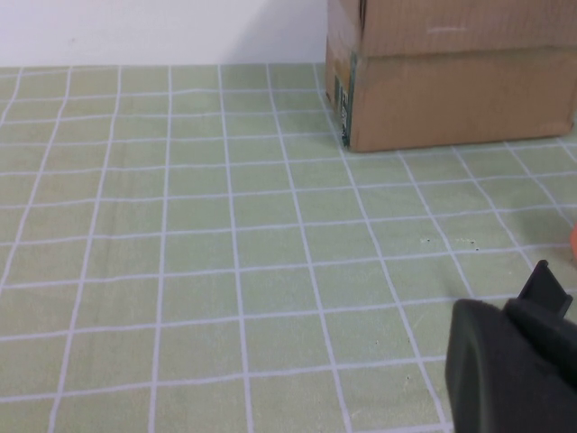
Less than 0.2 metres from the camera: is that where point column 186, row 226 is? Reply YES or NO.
NO
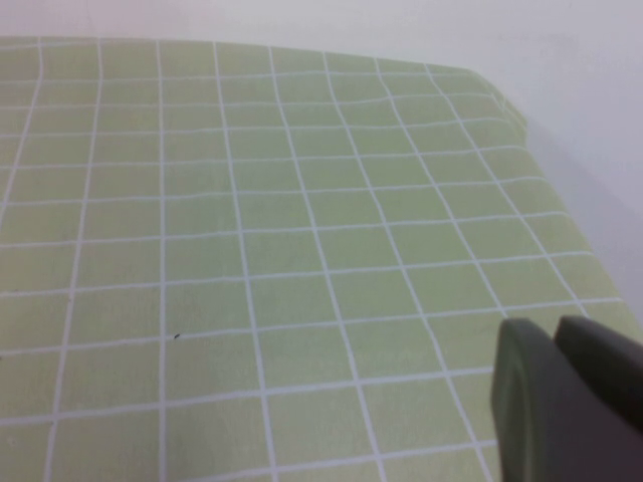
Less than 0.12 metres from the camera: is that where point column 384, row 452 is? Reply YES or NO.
NO
